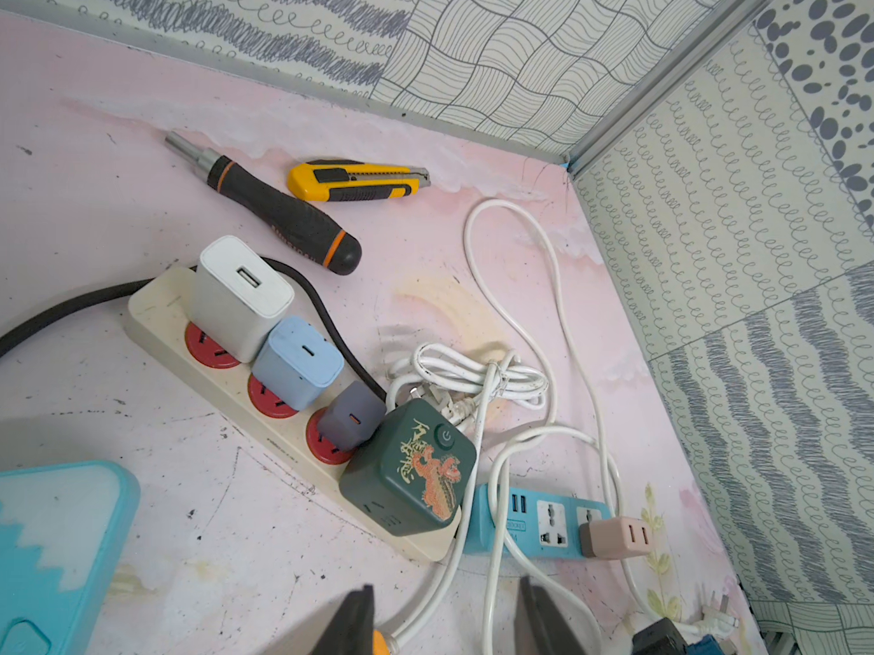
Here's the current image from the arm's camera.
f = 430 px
**Question:** How far should the hand move laterally to line up with the white charger near column 240, row 297?
1. right by 10.5cm
2. left by 10.5cm
**Answer:** 2. left by 10.5cm

**Question:** Give me the in-plane correction for aiming the gripper at the cream power strip near column 153, row 306.
1. right by 17.1cm; up by 0.6cm
2. left by 17.1cm; up by 0.6cm
**Answer:** 2. left by 17.1cm; up by 0.6cm

**Question:** How far is the blue strip near column 545, row 525 displaced sideways from the gripper fingers?
1. right by 8.5cm
2. left by 8.5cm
**Answer:** 1. right by 8.5cm

**Question:** fingertips—the green cube near column 409, row 473 distance?
1. 8.6cm
2. 14.5cm
3. 41.3cm
4. 24.4cm
**Answer:** 2. 14.5cm

